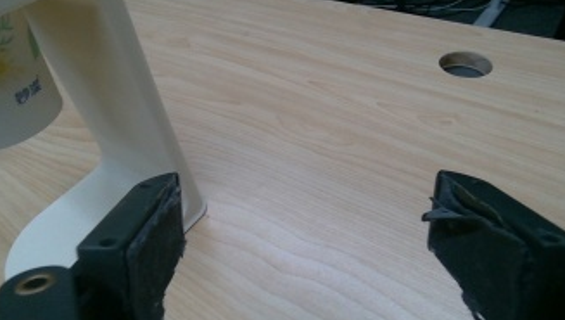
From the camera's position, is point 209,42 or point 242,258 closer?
point 242,258

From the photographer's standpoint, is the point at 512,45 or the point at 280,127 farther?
the point at 512,45

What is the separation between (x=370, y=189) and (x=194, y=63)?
0.265m

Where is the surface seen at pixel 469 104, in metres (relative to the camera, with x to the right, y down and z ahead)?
(0.165, -0.049, 0.336)

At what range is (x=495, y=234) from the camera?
7.5 cm

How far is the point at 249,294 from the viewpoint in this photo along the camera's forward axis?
0.745 ft

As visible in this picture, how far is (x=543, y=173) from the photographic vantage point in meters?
0.274

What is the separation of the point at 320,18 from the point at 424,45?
13.9cm

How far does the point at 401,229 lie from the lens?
0.823ft

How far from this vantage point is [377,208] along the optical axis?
26.5 centimetres

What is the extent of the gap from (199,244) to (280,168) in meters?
0.088

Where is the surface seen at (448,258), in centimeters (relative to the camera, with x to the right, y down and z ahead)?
(4.1, 2.4, 9.3)

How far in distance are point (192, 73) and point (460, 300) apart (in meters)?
0.337

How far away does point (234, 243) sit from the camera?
25.5cm

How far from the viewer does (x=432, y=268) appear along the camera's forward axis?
0.750 ft

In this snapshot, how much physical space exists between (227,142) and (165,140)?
0.112m

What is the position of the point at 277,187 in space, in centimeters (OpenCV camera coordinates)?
(-0.4, 2.1, 28.7)

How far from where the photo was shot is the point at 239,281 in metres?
0.234

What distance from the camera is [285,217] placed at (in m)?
0.267

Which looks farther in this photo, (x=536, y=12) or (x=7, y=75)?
(x=536, y=12)

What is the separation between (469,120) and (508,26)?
67.66 inches

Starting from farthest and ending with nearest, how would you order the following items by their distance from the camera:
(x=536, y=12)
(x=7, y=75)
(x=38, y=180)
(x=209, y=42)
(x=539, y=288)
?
(x=536, y=12) → (x=209, y=42) → (x=38, y=180) → (x=7, y=75) → (x=539, y=288)

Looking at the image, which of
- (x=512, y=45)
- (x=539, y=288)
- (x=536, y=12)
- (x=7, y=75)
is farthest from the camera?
(x=536, y=12)
